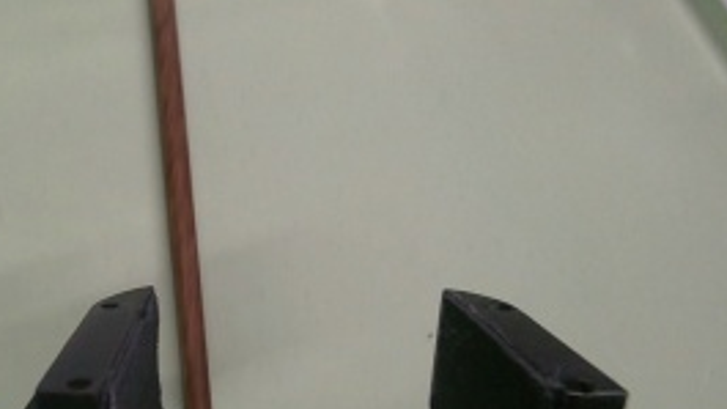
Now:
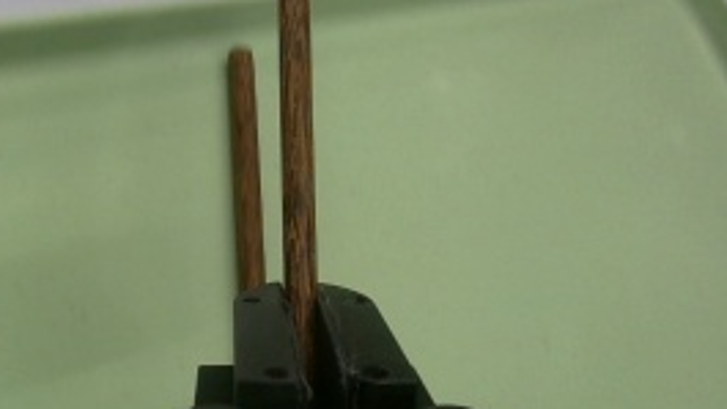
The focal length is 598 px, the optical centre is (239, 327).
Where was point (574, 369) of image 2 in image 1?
[530, 269]
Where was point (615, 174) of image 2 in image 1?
[564, 82]
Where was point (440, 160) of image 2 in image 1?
[376, 67]
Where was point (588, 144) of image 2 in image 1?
[533, 53]
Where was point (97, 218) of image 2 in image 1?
[11, 120]
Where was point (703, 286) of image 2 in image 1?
[664, 191]
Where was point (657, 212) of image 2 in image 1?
[610, 119]
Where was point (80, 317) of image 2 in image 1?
out of view
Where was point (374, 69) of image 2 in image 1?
out of view
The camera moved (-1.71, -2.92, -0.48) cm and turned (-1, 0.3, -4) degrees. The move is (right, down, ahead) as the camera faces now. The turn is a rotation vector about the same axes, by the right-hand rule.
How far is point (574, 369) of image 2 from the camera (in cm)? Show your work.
Match in image 1: (530, 269)
Lens distortion: small
Without the rotation = (530, 269) rotated by (1, -0.3, 4) degrees = (530, 279)
Disparity in y = 279 - 369 = -90 px
Pixels from centre = 279 - 327 = -48 px
Depth = (focal length · move down - pixels from centre · move ahead) / disparity = (598 · (-2.92) - (-48) · (-0.48)) / (-90) = (-1746.16 - 23.04) / (-90) = -1769.2 / (-90) = 19.7 cm
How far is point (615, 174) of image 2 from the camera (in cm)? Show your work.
Match in image 1: (564, 82)
Lens distortion: small
Without the rotation = (564, 82) rotated by (1, -0.3, 4) degrees = (579, 94)
Disparity in y = 94 - 174 = -80 px
Pixels from centre = 94 - 327 = -233 px
Depth = (focal length · move down - pixels from centre · move ahead) / disparity = (598 · (-2.92) - (-233) · (-0.48)) / (-80) = (-1746.16 - 111.84) / (-80) = -1858 / (-80) = 23.2 cm
